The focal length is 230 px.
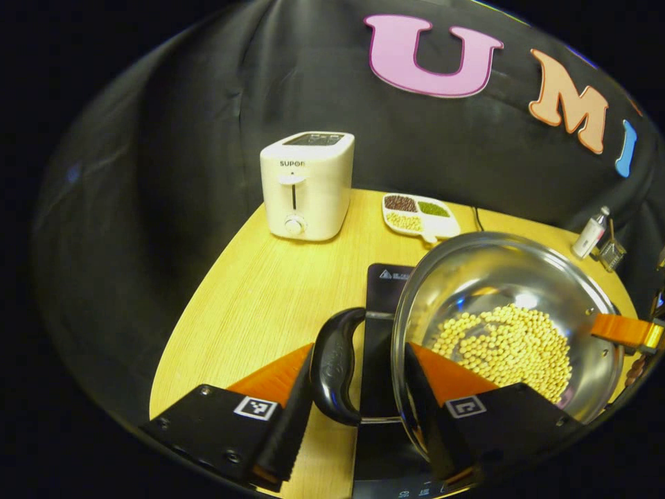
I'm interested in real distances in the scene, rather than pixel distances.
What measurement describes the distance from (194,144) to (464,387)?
0.657m

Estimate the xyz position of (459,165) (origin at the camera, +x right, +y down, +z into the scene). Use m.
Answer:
(0.287, -0.223, 0.417)

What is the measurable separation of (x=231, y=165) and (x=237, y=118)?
0.469 ft

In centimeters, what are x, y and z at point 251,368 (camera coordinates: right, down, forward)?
(-9.1, 14.1, 19.3)

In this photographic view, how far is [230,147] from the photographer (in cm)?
44.5

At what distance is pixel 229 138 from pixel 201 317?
44.3cm

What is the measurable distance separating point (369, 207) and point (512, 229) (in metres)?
0.371

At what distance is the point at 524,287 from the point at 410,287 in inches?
6.50

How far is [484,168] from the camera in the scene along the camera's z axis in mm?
404

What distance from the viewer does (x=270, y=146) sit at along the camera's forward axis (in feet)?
0.943

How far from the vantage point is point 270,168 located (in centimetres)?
28.0

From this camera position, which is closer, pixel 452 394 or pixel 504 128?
pixel 452 394

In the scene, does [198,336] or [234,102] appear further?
[234,102]

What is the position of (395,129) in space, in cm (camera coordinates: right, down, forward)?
(12.5, -28.9, 38.9)

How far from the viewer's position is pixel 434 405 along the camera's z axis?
62mm

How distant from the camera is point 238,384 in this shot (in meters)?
0.080

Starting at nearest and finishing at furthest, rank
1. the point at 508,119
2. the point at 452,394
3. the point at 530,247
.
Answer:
1. the point at 452,394
2. the point at 530,247
3. the point at 508,119

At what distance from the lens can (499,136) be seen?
33.5 cm

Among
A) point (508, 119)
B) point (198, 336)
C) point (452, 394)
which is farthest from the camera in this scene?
point (508, 119)

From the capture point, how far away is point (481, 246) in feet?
0.532

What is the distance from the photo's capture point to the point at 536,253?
15.4 centimetres

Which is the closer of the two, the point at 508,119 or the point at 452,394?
the point at 452,394

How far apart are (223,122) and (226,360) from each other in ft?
1.737
